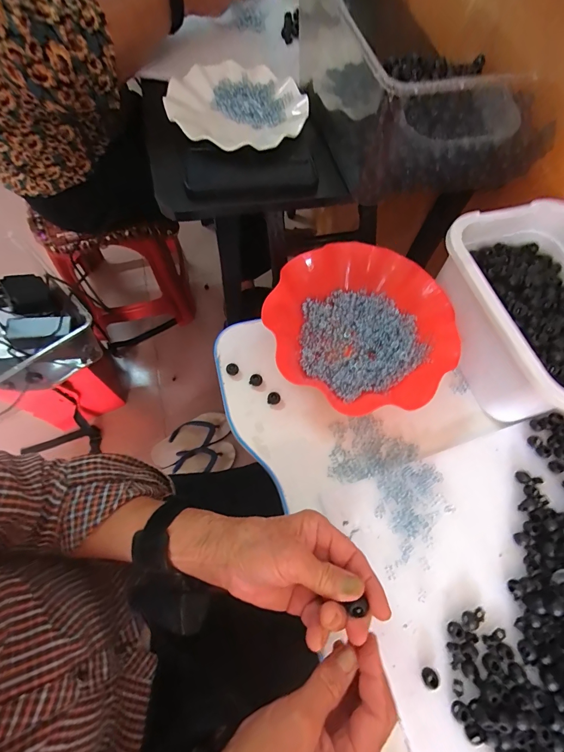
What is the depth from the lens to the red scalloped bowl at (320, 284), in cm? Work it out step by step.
Edge pixels: (263, 324), (456, 324)
Physical size across the line of sight ~ 24.2 cm
Size in pixels = 456 - 263 = 193 px
Focal length ~ 350 px
Depth = focal length * physical size / size in pixels = 350 * 24.2 / 193 = 43.9 cm
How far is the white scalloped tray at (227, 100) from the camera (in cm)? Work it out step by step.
Edge pixels: (163, 106), (309, 106)
Physical size across the line of sight ~ 19.1 cm
Size in pixels = 309 - 163 = 146 px
Depth = focal length * physical size / size in pixels = 350 * 19.1 / 146 = 45.8 cm
